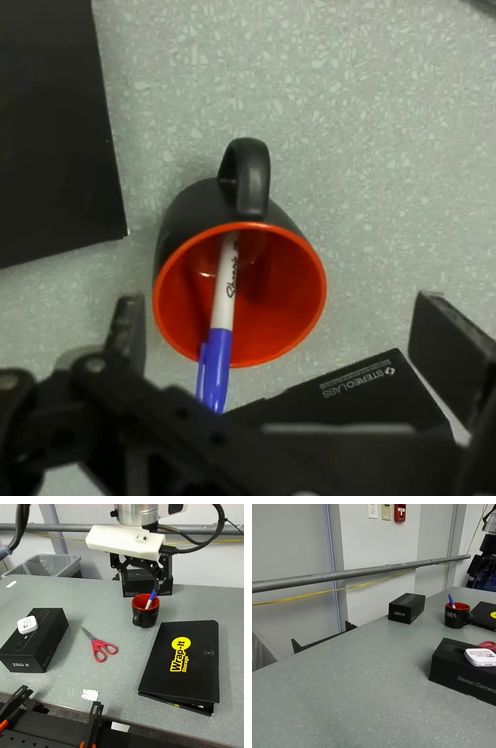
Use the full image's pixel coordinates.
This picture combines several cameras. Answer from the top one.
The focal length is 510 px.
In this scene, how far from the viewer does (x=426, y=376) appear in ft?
0.522

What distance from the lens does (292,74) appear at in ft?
0.964

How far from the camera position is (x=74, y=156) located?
26.3 cm

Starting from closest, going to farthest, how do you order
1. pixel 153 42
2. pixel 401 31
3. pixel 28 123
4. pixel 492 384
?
pixel 492 384 < pixel 28 123 < pixel 153 42 < pixel 401 31

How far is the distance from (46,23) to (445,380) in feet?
0.733

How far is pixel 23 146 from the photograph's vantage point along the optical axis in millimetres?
248

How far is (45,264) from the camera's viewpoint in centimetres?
32.0

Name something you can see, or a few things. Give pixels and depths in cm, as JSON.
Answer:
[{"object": "mug", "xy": [269, 297], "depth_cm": 30.1}, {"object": "marker", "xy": [222, 324], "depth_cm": 26.7}, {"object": "smaller black box", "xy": [362, 393], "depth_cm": 38.2}]

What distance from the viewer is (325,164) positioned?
1.066 ft

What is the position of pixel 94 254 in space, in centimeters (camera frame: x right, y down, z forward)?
(-10.2, 0.5, 32.3)

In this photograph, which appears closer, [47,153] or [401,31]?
[47,153]

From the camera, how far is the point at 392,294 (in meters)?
0.384

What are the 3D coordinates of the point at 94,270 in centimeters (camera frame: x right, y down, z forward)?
(-10.3, 1.5, 32.8)

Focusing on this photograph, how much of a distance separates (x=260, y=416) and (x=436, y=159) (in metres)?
0.224

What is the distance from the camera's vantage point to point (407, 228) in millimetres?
358

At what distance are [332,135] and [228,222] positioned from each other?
0.114 metres

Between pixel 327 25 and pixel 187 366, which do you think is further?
pixel 187 366

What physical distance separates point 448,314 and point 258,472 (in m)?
0.091
